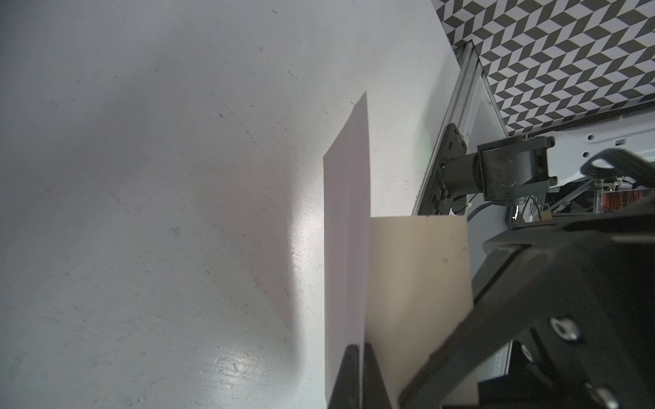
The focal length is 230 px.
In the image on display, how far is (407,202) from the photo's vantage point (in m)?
0.354

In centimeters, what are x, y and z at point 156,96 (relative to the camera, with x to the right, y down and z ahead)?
(-12.8, -7.5, 16.4)

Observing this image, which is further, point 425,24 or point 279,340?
point 425,24

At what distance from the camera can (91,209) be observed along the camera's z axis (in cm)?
14.4

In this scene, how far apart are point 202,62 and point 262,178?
0.317ft

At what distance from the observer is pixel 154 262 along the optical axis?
0.533 feet

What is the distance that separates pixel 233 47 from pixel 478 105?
0.524 meters

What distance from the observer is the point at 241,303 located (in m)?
0.198

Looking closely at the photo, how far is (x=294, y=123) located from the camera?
23.4 centimetres

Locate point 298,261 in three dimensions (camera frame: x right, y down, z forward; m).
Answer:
(-0.037, 0.052, 0.235)

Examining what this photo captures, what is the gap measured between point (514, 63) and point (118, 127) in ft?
2.239

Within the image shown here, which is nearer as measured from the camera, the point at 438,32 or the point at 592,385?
the point at 592,385

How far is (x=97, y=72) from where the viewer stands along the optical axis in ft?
0.479

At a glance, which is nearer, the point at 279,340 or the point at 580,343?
the point at 580,343

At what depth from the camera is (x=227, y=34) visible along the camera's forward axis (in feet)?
0.637

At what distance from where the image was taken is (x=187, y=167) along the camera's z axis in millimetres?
175

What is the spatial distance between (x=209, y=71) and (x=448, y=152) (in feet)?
1.249
